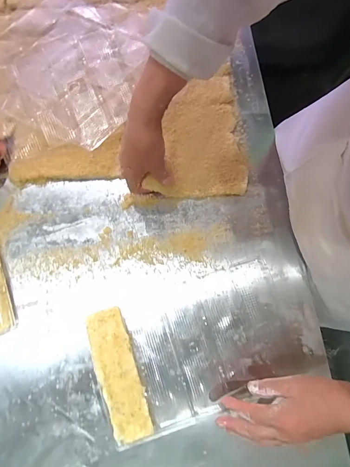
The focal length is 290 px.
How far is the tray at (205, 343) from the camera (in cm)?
46.2
